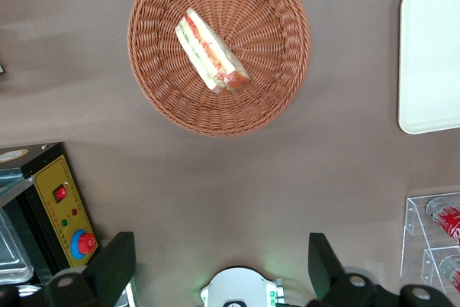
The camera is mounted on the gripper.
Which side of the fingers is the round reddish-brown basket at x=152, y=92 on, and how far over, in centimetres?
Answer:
14.6 centimetres to the left
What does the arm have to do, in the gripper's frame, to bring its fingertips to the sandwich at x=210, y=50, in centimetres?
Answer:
3.9 centimetres to the left, then 13.9 centimetres up, then 29.9 centimetres forward
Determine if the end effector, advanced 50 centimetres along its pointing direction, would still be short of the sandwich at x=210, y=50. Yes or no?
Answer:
no
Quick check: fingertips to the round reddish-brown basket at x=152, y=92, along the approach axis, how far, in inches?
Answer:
14.3 inches
